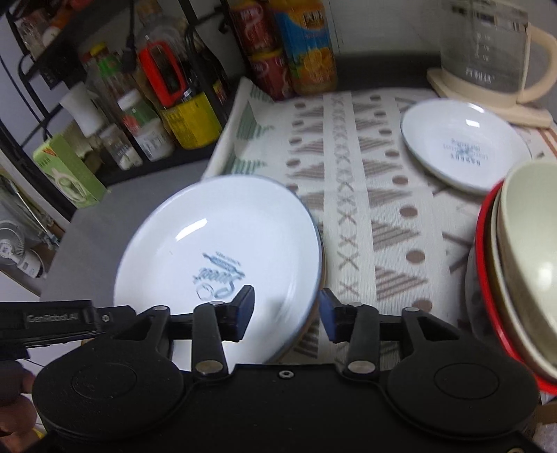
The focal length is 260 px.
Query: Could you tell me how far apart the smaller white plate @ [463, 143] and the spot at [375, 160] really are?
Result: 12.4 centimeters
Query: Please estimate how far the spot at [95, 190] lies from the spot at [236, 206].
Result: 37.1 centimeters
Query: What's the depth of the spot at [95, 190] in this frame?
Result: 39.3 centimeters
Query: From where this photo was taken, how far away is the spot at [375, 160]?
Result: 27.5 centimeters
